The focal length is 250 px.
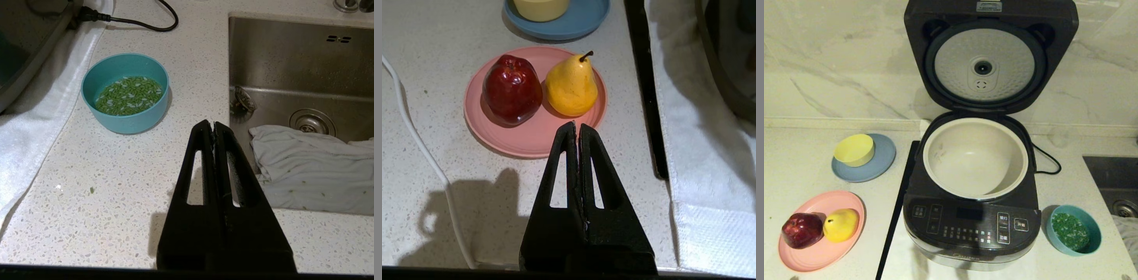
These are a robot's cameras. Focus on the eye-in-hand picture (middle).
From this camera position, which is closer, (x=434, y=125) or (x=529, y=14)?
(x=434, y=125)

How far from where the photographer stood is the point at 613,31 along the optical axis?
18.72 inches

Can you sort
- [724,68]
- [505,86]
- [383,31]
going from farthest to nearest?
[383,31] > [724,68] > [505,86]

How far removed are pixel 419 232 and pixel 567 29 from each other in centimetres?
39.8

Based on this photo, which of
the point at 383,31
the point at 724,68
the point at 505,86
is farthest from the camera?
the point at 383,31

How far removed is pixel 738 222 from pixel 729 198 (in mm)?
28

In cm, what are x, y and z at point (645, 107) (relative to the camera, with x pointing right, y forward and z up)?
(11.2, 38.4, 4.7)

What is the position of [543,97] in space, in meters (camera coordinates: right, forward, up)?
(-0.038, 0.369, 0.062)

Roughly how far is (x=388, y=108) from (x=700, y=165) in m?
0.444

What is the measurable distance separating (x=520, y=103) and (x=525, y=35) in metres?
0.217

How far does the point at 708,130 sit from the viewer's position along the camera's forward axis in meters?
0.359

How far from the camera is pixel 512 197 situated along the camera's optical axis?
30.5 cm

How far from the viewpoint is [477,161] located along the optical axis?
0.327 m

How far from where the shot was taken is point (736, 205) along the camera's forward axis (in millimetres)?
308

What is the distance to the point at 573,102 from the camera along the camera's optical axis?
0.326m

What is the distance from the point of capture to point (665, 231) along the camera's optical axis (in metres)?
0.295

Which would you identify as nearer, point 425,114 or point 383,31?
point 425,114

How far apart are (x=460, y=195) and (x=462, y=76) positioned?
202 millimetres

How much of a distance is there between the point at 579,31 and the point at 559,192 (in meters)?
0.285

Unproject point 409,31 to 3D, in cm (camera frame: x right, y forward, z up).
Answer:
(-29.4, 44.6, 20.1)

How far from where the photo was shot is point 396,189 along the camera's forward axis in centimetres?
30.0

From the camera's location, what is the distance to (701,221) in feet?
0.980
